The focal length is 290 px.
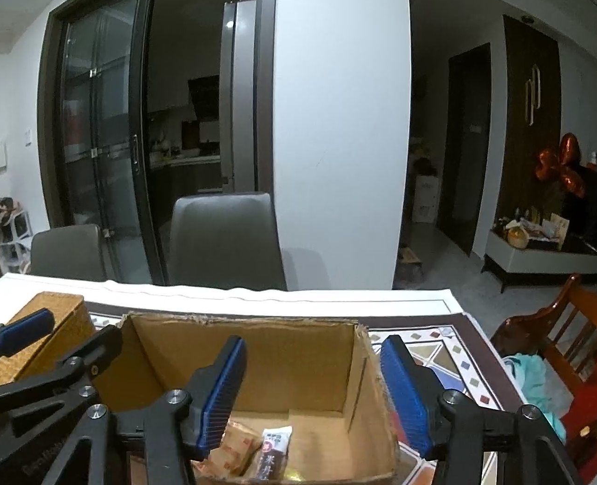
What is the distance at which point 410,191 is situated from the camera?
319.5cm

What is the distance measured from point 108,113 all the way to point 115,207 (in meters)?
0.572

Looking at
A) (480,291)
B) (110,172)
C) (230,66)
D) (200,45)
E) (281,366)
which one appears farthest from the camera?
(200,45)

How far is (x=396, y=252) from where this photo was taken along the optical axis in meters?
1.366

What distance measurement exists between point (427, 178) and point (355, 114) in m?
2.351

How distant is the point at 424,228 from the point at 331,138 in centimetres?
242.9

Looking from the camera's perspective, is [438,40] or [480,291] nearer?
[480,291]

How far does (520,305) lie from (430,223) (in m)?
1.811

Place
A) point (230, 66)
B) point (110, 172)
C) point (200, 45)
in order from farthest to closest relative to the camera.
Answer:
point (200, 45) → point (110, 172) → point (230, 66)

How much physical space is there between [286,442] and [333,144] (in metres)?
1.140

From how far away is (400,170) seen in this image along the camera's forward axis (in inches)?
47.65

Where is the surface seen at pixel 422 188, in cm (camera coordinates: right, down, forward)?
(145.8, -66.1, 314.0)

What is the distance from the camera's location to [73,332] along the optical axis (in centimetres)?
33.6

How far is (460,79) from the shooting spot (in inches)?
95.44

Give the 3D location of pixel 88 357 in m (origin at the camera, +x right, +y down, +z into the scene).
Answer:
(-0.105, 0.054, 0.105)

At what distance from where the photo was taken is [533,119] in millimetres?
1558

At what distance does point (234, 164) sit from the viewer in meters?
1.465

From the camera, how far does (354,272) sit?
1420 millimetres

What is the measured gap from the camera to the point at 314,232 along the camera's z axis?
52.84 inches

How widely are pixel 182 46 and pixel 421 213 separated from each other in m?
3.649

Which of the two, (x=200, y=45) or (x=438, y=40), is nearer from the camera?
(x=438, y=40)

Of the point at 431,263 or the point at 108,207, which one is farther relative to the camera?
the point at 431,263

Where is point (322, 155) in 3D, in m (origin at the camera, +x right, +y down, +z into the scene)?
(0.102, -0.380, 1.206)
